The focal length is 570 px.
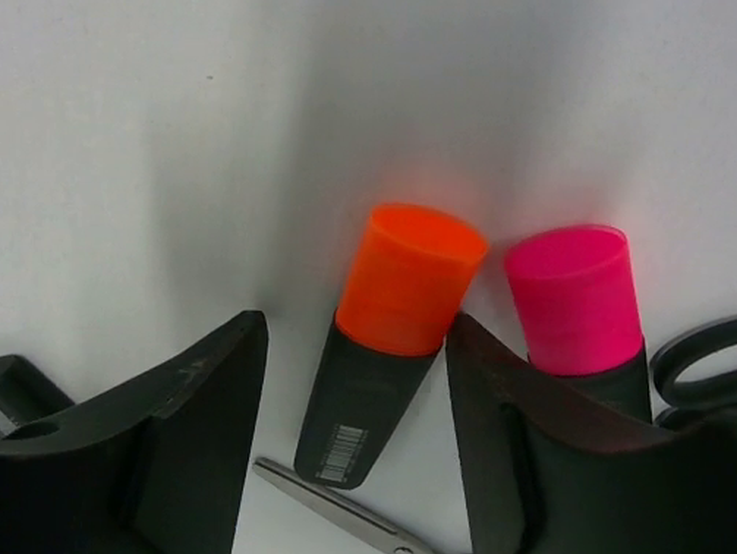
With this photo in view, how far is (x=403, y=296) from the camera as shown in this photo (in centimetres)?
12.4

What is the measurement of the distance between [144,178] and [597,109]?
0.318 ft

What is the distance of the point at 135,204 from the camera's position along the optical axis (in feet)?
0.437

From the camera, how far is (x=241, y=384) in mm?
128

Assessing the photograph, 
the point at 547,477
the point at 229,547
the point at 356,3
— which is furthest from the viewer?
the point at 229,547

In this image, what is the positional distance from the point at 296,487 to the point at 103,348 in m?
0.082

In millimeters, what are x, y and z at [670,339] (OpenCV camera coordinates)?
(77, 16, 144)

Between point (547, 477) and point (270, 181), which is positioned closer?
point (547, 477)

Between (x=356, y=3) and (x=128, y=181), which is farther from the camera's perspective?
(x=128, y=181)

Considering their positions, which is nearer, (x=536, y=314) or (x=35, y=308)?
(x=536, y=314)

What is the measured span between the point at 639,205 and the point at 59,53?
0.402ft

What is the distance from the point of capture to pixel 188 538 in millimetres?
94

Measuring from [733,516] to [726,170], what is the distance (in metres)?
0.097

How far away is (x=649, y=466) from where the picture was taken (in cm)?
4.4

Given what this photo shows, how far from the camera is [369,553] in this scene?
0.766 feet

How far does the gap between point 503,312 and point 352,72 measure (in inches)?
2.78

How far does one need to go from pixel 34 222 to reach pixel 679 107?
146 mm

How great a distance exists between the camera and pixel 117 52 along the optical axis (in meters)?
0.110

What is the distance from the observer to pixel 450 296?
0.413 feet

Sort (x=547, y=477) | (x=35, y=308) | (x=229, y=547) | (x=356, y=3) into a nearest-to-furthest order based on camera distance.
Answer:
1. (x=547, y=477)
2. (x=356, y=3)
3. (x=229, y=547)
4. (x=35, y=308)

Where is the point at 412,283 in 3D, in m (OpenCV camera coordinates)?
(0.009, 0.001, 0.122)

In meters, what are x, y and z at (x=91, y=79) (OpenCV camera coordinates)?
(-0.056, -0.040, 0.114)

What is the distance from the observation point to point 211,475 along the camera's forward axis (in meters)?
0.107
